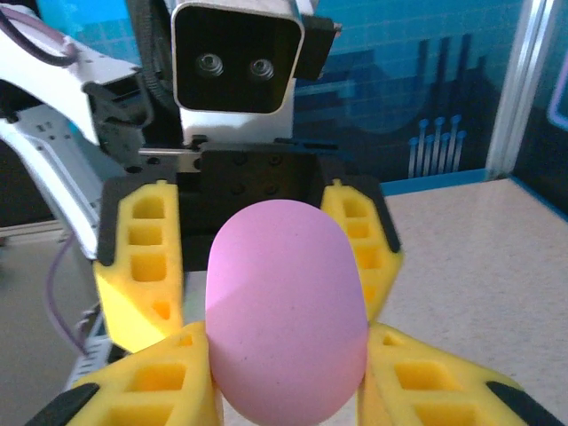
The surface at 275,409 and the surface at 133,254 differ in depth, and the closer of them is the surface at 275,409.
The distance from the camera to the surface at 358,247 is 0.13 metres.
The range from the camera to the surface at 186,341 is 0.08 metres.
